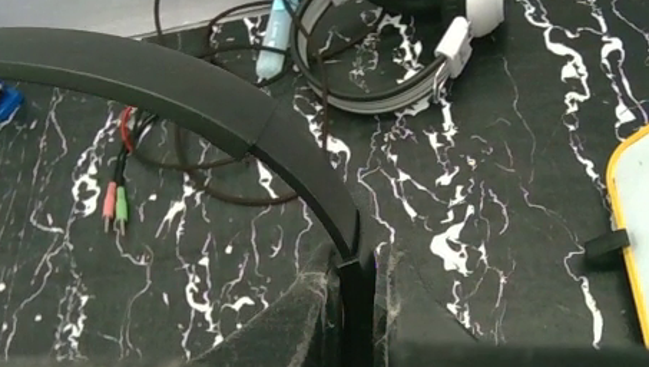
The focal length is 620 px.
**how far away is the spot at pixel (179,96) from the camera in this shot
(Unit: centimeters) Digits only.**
11.6

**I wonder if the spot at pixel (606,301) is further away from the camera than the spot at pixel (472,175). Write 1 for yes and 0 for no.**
0

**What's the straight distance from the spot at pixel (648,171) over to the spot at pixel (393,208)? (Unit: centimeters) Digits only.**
19.1

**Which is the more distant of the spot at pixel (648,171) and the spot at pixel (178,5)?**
spot at pixel (178,5)

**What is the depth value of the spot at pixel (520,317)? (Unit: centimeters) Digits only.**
42.5

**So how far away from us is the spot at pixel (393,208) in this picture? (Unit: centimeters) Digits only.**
49.2

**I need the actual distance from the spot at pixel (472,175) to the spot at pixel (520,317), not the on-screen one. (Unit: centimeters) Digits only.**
12.3

